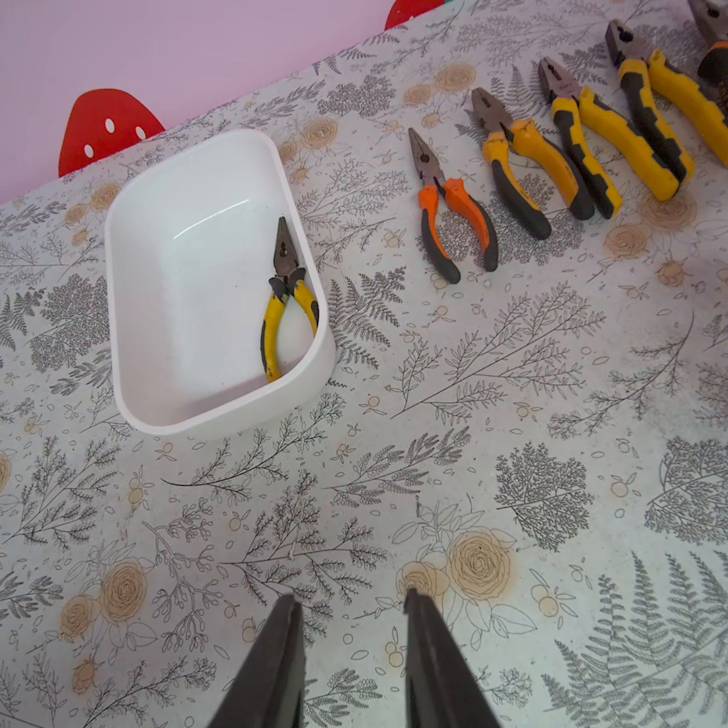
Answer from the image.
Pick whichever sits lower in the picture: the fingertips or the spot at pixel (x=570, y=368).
The fingertips.
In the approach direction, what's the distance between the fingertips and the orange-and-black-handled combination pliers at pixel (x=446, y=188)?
298 mm.
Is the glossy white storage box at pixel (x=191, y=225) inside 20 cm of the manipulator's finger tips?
No.
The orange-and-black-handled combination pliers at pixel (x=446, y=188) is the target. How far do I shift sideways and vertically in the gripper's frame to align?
66 mm right / 67 mm up.
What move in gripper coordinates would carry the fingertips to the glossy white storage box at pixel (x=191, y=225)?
165 mm left / 34 mm up / 344 mm forward.
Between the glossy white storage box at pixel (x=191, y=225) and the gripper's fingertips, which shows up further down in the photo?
The gripper's fingertips.
